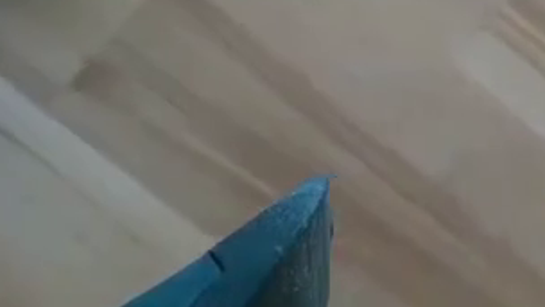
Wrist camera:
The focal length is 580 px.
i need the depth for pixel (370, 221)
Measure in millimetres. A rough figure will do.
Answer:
about 179 millimeters
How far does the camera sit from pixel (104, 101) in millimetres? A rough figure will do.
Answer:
about 181 millimeters
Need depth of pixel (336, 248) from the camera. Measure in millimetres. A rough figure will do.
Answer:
about 179 millimeters
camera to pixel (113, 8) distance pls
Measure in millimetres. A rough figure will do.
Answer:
about 182 millimeters
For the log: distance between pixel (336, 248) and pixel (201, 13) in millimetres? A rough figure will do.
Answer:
about 82 millimeters
